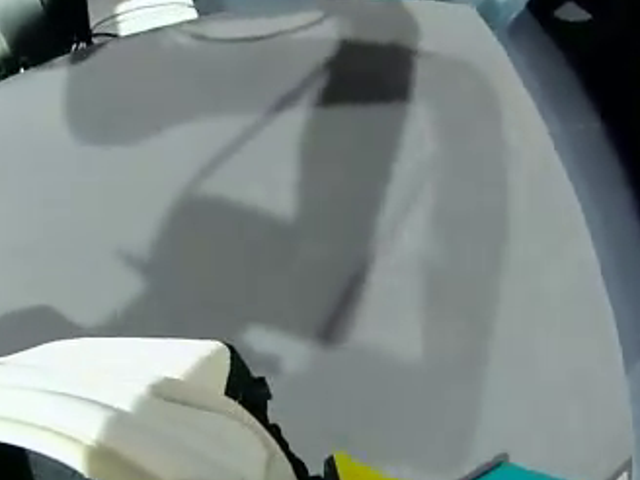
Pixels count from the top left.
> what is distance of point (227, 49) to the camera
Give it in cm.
44.2
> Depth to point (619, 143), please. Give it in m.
1.882
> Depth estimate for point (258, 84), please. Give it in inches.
17.3
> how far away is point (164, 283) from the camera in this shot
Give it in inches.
14.2
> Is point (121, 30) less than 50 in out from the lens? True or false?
True.
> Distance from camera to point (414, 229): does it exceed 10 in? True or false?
True.
